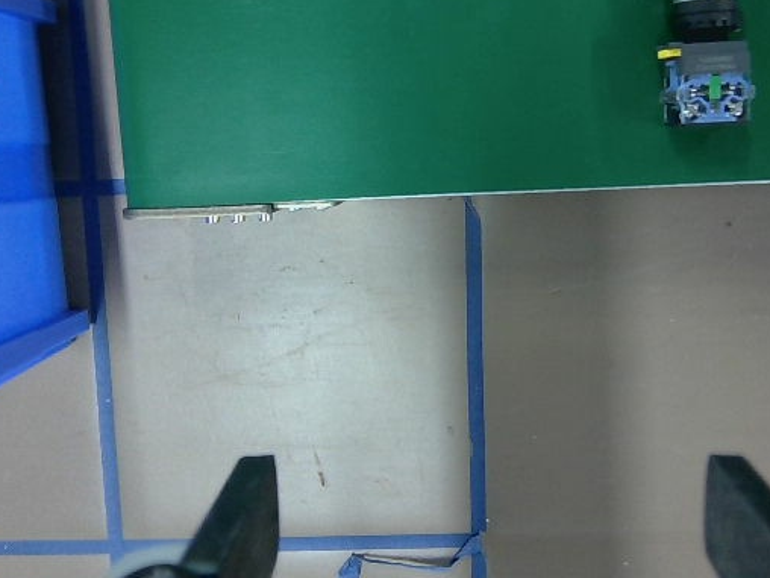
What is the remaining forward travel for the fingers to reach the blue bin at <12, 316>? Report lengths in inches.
about 8.7 inches
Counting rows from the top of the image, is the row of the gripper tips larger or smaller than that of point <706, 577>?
smaller
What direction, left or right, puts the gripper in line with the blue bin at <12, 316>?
left
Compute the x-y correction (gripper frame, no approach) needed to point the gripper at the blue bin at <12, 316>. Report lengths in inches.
9.9 inches to the left and 0.9 inches down
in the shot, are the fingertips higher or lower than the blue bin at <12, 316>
lower
